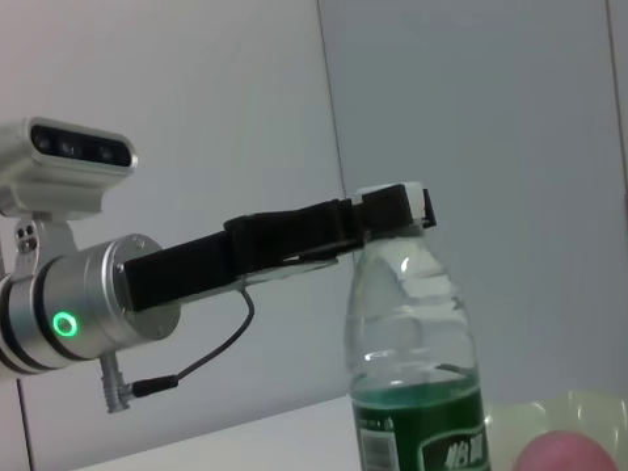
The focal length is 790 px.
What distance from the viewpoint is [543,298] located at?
0.692m

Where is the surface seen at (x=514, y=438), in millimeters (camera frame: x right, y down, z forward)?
(146, 148, 575)

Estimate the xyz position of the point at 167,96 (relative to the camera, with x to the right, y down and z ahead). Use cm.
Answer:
(-15.8, -15.1, 87.0)

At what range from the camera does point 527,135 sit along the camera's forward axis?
26.73 inches

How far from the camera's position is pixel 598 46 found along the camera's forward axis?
0.602 m

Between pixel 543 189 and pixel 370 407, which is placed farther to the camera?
pixel 543 189

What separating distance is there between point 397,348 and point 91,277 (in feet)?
0.513

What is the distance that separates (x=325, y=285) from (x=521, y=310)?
0.289 meters

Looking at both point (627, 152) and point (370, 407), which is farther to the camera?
point (627, 152)

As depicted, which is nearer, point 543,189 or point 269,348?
point 543,189

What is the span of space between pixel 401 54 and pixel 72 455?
1.751 feet

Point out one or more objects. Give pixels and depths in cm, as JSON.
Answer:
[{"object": "bottle", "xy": [420, 402], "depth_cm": 33.5}, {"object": "pink peach", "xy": [564, 470], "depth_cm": 48.8}]

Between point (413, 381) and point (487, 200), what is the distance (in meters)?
0.425

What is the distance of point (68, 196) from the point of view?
17.21 inches

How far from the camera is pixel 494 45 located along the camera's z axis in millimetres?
698

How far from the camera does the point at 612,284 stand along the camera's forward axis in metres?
0.624

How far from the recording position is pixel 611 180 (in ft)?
2.003

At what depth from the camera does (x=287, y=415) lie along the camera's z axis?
888 mm
